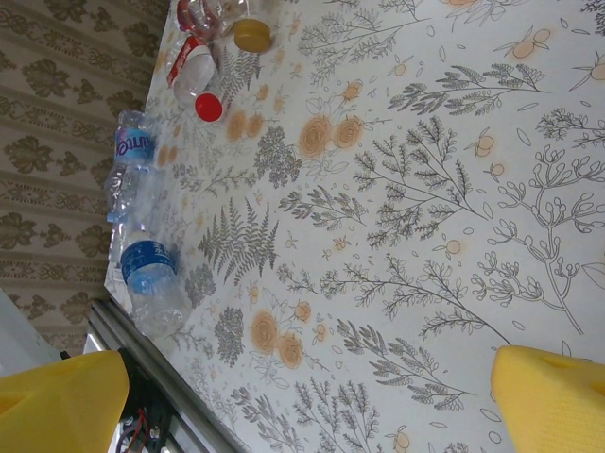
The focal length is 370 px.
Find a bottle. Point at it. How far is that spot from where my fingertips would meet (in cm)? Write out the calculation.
Where the fingertips would meet: at (309, 366), depth ≈ 9.3 cm
Bottle: at (133, 155), depth ≈ 61.3 cm
Forward = object depth − fingertip depth = 61.3 − 9.3 = 52.0 cm
Right of the fingertips ≈ -28.8 cm
Down from the fingertips ≈ -15.4 cm
Distance = √(forward² + right² + down²) = √(52.0² + (-28.8)² + (-15.4)²) = 61.4 cm
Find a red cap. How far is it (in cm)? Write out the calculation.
Pixel: (209, 108)
Edge pixels: (196, 111), (220, 103)
Apparent span = √((220 − 196)² + (111 − 103)²) = 25 px
Real span ≈ 3.1 cm
Depth = focal length × real span / apparent span = 370 × 3.1 / 25 = 45.9 cm
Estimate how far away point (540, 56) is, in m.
0.219
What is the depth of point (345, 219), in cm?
30.8
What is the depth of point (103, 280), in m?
0.776
